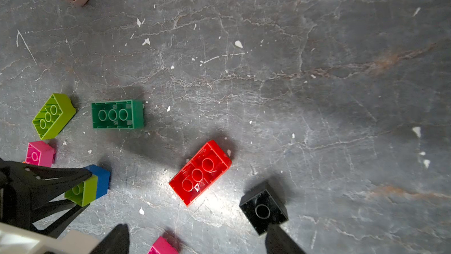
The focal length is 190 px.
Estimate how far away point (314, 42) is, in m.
0.17
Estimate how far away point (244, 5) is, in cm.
19.1
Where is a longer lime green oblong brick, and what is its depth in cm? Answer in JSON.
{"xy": [56, 111], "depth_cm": 26.8}
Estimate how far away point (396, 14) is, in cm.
15.3
